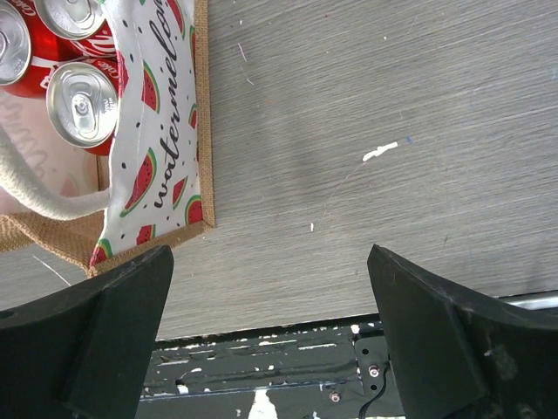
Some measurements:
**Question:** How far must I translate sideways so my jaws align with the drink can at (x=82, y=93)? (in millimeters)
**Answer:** 121 millimeters to the left

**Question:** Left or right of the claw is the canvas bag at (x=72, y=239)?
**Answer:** Left

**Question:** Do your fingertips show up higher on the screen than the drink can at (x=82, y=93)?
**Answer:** No

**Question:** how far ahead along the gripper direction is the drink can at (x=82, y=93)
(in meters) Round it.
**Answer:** Approx. 0.12 meters

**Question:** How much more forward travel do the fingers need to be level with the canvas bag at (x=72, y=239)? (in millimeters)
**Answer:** Approx. 44 millimeters

